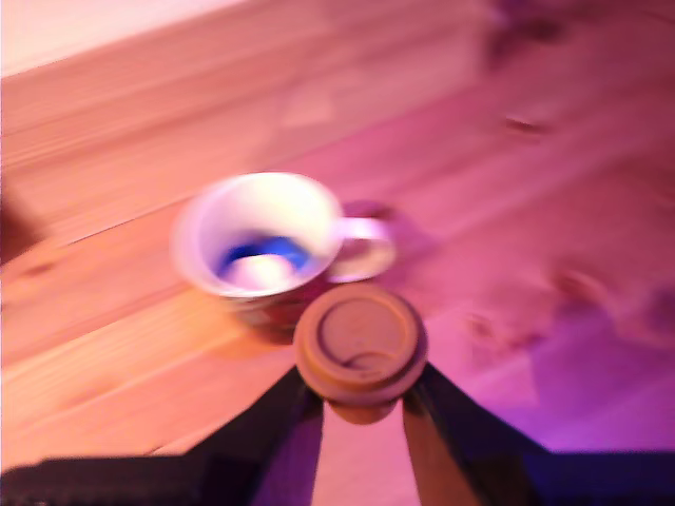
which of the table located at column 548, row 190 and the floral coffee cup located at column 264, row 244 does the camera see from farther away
table
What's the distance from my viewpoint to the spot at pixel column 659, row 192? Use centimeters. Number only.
35.6
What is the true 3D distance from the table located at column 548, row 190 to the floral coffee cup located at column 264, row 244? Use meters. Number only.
0.219
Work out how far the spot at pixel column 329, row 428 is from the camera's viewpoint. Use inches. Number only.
10.9
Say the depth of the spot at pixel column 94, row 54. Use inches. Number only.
19.4
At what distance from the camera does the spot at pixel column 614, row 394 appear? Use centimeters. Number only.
27.7
